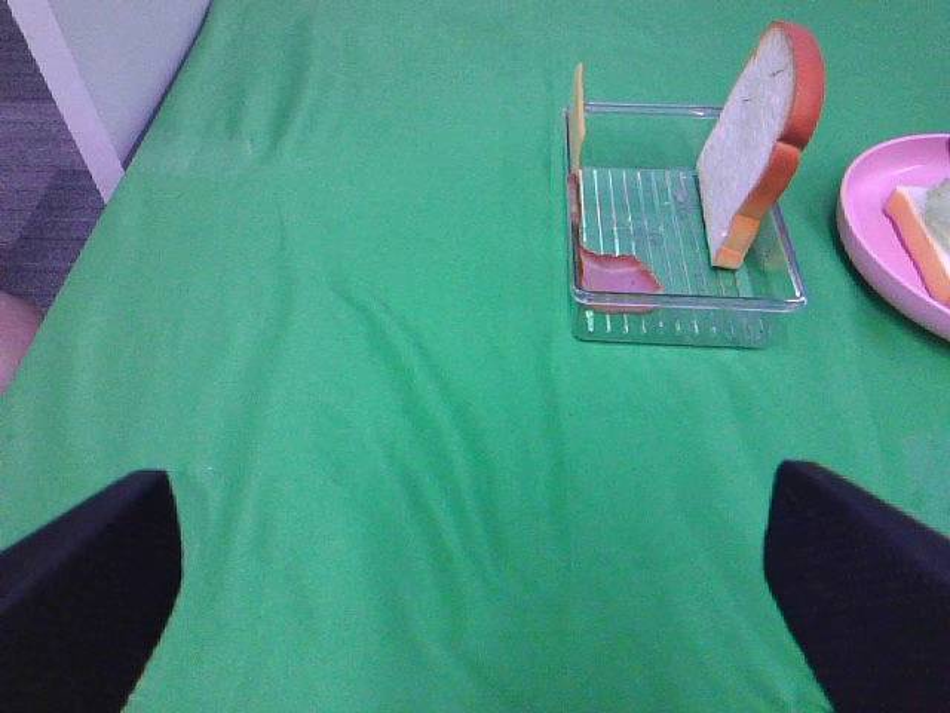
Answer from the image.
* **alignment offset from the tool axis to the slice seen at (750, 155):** Right by 0.179 m, then up by 0.007 m.
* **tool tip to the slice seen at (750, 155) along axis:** 0.363 m.
